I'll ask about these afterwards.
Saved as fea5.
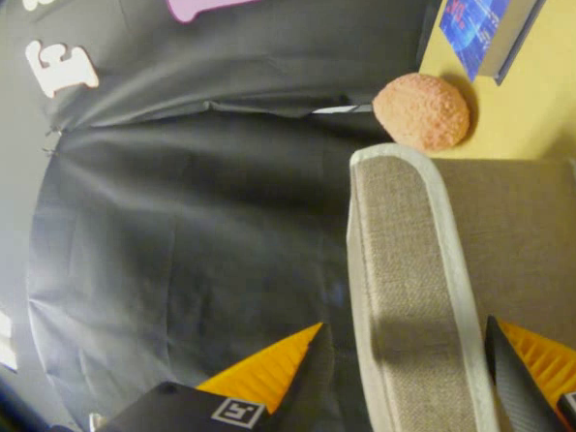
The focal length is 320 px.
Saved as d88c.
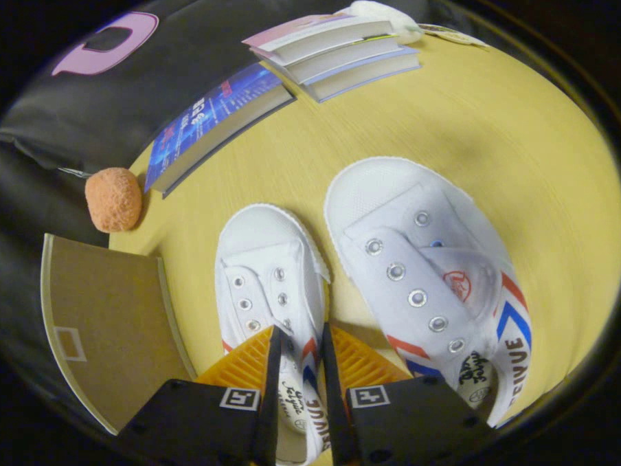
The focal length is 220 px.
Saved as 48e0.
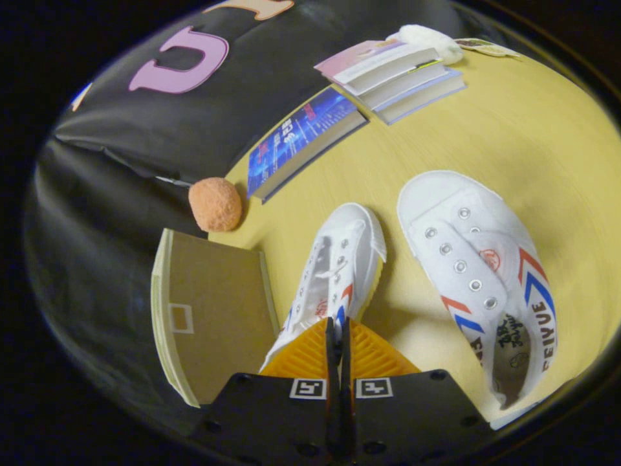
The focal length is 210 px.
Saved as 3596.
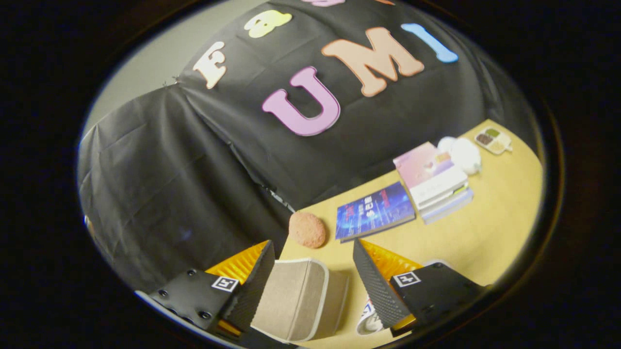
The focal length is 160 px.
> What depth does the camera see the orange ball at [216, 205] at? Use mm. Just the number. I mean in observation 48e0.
419
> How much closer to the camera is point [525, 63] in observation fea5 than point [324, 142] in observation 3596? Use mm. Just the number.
505
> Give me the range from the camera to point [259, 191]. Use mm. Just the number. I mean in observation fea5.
775
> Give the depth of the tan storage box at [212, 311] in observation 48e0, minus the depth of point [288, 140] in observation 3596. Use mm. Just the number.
-523
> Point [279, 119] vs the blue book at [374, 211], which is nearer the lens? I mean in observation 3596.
blue book at [374, 211]
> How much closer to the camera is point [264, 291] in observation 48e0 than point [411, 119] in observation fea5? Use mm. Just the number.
60
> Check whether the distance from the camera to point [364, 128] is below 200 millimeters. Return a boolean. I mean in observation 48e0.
false
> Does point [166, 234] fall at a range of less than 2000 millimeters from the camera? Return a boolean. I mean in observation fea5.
true
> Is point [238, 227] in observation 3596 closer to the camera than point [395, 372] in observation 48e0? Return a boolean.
false
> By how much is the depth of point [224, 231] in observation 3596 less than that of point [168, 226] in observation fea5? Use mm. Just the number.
170
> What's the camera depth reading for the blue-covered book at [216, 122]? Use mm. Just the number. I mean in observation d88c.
242
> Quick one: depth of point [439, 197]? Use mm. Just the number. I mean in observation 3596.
311
